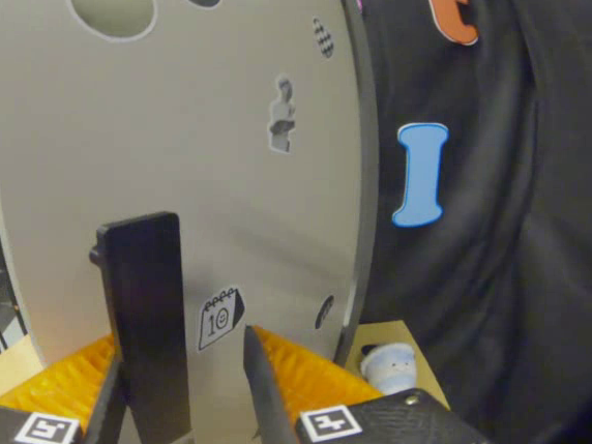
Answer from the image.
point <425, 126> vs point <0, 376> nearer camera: point <0, 376>
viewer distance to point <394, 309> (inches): 43
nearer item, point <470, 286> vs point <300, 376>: point <300, 376>
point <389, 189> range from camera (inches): 37
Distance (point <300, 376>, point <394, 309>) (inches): 42
